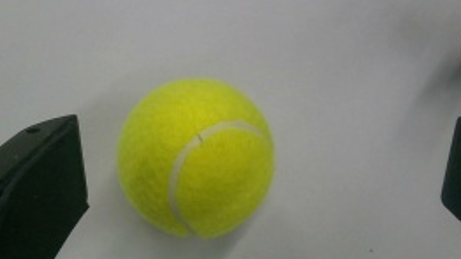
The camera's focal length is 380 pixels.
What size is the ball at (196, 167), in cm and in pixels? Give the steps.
Real span ≈ 6.0 cm
Endpoints: (196, 80), (196, 235)
Span in the image = 235 - 80 = 155 px
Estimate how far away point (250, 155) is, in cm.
14.1
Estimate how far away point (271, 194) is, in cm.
20.5
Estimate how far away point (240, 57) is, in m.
0.24
